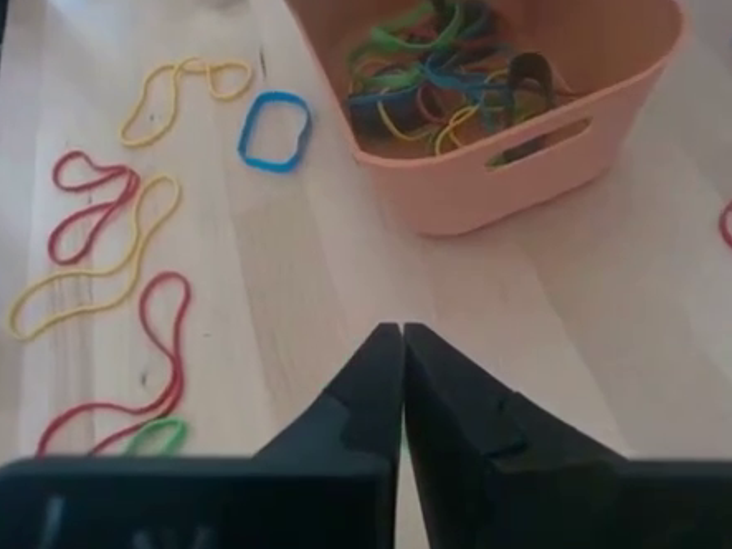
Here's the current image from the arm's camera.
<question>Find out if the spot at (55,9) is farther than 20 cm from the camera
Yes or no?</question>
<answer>yes</answer>
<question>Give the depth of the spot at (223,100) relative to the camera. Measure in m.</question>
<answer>Depth: 0.369 m.</answer>
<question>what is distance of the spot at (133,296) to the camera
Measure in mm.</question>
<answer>Estimated at 305 mm.</answer>
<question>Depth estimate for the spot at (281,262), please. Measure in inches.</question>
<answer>It's about 11.6 in away.</answer>
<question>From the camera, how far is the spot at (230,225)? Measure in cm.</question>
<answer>I'd say 31.4 cm.</answer>
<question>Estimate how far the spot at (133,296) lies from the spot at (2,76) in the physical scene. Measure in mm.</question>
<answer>My estimate is 297 mm.</answer>
